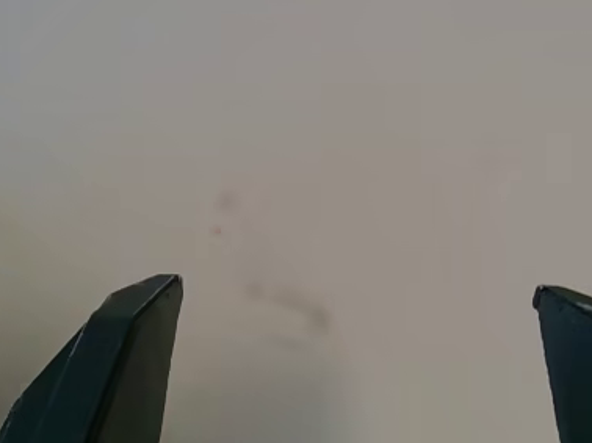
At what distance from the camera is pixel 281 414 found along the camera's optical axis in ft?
0.67

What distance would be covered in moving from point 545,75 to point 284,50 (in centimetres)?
12.5

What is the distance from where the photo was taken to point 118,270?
0.23 metres

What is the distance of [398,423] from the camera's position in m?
0.20

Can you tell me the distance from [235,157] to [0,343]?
0.12m

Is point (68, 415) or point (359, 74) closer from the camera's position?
point (68, 415)

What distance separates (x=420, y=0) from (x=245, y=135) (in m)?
0.13

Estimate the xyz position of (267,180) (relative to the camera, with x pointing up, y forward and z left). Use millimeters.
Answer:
(17, 260, 12)

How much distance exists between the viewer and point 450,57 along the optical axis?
0.30 m

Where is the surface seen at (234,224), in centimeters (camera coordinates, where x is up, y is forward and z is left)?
(-0.1, 24.8, 2.5)

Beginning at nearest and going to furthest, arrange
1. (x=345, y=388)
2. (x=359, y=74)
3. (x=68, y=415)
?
1. (x=68, y=415)
2. (x=345, y=388)
3. (x=359, y=74)

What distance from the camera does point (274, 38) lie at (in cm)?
31.1

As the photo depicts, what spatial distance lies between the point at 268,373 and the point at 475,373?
71mm

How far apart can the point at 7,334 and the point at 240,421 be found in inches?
3.53

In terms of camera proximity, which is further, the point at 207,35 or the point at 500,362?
the point at 207,35

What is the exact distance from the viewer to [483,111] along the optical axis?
0.28 meters

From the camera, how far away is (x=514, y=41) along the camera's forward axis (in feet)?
1.00

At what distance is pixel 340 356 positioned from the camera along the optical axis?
8.43 inches

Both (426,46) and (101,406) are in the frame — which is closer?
(101,406)

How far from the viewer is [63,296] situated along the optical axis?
227mm

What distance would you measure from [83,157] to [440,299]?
16.1 centimetres

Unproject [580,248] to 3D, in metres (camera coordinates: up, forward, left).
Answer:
(-0.010, 0.236, -0.110)

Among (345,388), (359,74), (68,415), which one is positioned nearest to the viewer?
(68,415)
